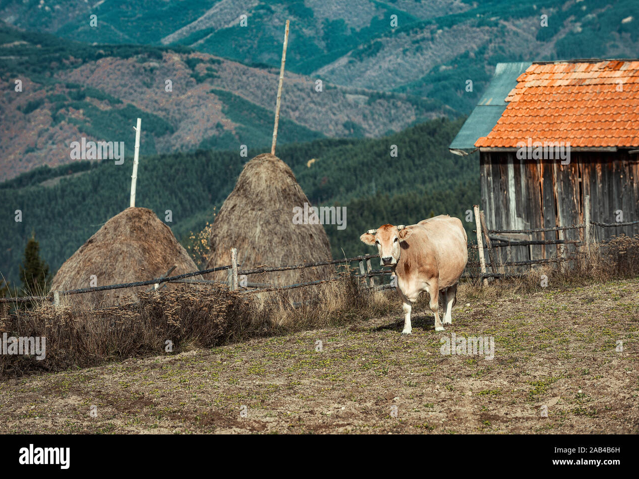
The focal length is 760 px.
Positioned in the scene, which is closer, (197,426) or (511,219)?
(197,426)

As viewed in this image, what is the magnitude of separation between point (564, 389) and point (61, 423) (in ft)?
17.3

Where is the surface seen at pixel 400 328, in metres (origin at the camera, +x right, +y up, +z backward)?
(1.29, -1.41, -12.15)

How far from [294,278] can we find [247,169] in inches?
120

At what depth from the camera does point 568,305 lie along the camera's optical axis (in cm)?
1288

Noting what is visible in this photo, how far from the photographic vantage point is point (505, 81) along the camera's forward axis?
2292cm

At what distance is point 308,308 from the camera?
1338 cm

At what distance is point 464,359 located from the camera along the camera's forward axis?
9.64m

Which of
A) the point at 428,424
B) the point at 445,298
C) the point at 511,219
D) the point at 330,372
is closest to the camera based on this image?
the point at 428,424

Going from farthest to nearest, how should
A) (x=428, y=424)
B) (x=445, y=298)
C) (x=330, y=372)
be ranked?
(x=445, y=298) > (x=330, y=372) > (x=428, y=424)

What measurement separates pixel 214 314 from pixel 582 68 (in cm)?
1470

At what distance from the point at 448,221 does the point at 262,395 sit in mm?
5064

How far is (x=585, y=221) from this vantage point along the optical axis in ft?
55.4

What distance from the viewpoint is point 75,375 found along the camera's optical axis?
34.0 feet

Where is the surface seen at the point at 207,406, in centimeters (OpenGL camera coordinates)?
(-122, -181, -827)

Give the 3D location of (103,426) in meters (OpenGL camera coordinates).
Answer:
(-2.17, -1.89, -7.69)

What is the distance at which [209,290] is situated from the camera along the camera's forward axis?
40.9ft

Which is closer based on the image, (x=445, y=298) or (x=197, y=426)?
(x=197, y=426)

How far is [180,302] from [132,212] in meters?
4.45

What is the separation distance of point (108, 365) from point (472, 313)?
235 inches

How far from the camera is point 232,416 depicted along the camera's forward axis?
7.84 meters

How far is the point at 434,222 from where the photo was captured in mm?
12023

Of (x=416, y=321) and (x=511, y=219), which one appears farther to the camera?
(x=511, y=219)
